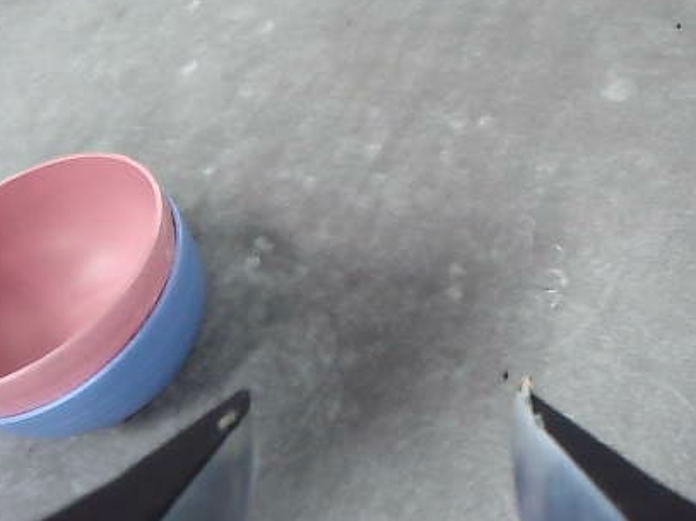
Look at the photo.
[request] Is the blue bowl near (144,366) left or right of the gripper, and by how much? Use a full sentence.
[reply] Lining my fingers up with the blue bowl near (144,366) takes a sideways move of 10.9 centimetres left.
[request] Should you shift left or right to be lined up with the round muted pinkish-red bowl near (47,272)? Use a full sentence.
[reply] To line up with the round muted pinkish-red bowl near (47,272), the gripper must shift left.
[request] Estimate how much forward motion is left before the fingertips draw even with the blue bowl near (144,366). Use a full sentence.
[reply] Ignoring sideways offset, the blue bowl near (144,366) is ahead of the fingertips along the gripper's axis by 19.6 centimetres.
[request] In the direction the fingers point, how far is the round muted pinkish-red bowl near (47,272) ahead of the jaws? Use a full sentence.
[reply] Along where the gripper points, the separation between its tips and the round muted pinkish-red bowl near (47,272) is 28.9 centimetres.
